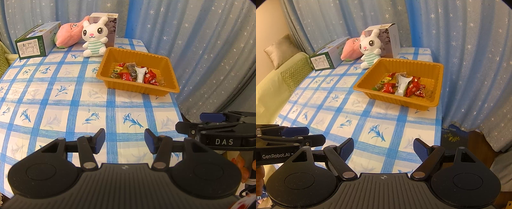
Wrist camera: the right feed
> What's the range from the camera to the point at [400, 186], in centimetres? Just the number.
4.9
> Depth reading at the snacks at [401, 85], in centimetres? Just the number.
40.6
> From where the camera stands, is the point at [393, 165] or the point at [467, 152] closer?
point at [467, 152]
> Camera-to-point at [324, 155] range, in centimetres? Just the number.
8.0
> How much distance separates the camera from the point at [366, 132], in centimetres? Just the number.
35.9
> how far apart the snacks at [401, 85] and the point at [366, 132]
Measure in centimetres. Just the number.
19.7
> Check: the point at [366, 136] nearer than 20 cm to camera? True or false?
False
